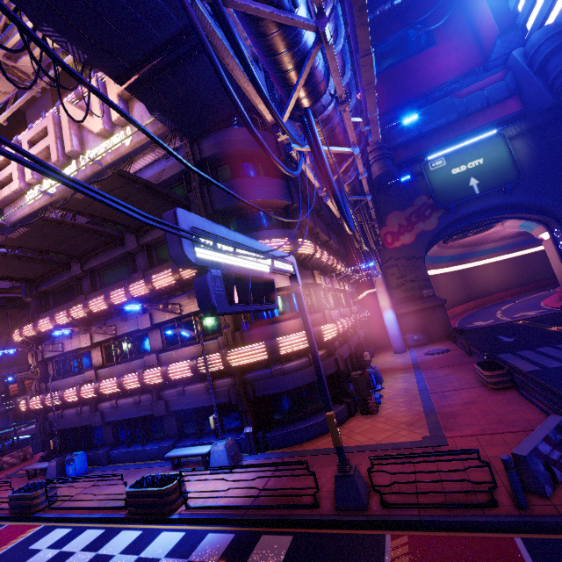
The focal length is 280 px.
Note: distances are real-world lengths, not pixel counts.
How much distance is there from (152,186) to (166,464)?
13.5m

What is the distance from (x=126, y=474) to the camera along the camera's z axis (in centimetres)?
1402

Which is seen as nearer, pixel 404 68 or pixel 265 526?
pixel 265 526

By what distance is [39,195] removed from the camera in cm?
1831

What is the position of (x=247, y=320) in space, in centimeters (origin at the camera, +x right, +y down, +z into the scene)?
(-168, 194, 1396)

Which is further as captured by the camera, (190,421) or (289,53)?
(190,421)

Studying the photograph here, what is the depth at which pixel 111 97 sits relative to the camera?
15.3 m

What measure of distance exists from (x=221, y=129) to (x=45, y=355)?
1872 centimetres

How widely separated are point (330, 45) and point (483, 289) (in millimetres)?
63201

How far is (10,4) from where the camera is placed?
50.2ft

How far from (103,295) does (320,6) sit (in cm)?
1649

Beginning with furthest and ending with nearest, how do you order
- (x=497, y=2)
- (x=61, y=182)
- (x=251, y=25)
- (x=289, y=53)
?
(x=497, y=2), (x=289, y=53), (x=251, y=25), (x=61, y=182)

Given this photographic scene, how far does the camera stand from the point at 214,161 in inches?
599

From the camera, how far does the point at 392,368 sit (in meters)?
21.9

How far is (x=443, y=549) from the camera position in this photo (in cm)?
596

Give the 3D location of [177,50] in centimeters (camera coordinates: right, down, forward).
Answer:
(-374, -836, 1020)

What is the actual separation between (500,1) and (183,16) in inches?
1811

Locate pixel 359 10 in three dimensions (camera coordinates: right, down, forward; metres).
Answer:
(1.50, -5.16, 5.37)

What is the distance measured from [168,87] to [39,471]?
24008 millimetres

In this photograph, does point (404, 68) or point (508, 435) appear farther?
point (404, 68)

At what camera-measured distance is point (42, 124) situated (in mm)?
17672

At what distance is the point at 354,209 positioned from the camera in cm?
1594

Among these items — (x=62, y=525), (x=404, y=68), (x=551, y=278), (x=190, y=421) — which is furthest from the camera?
(x=551, y=278)
